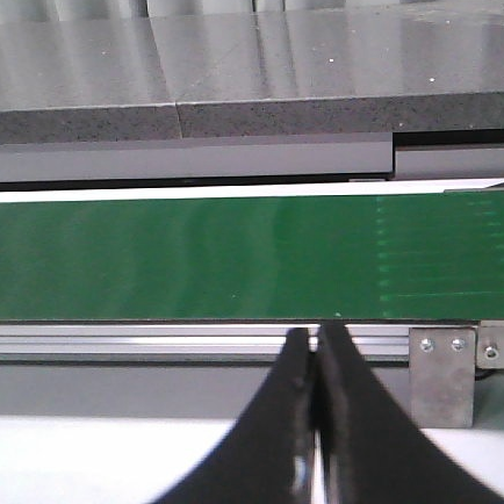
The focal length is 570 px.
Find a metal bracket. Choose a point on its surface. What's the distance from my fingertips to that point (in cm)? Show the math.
Where the fingertips would meet: at (325, 368), depth: about 11.7 cm
Metal bracket: at (443, 352), depth: about 29.7 cm
Ahead = object depth - fingertip depth = 29.7 - 11.7 = 18.0 cm
Right of the fingertips: about 6.5 cm
Down from the fingertips: about 4.1 cm
Total distance = sqrt(ahead^2 + right^2 + down^2) = sqrt(18.0^2 + 6.5^2 + 4.1^2) = 19.6 cm
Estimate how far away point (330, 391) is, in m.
0.09
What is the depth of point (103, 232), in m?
0.40
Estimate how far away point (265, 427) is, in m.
0.08
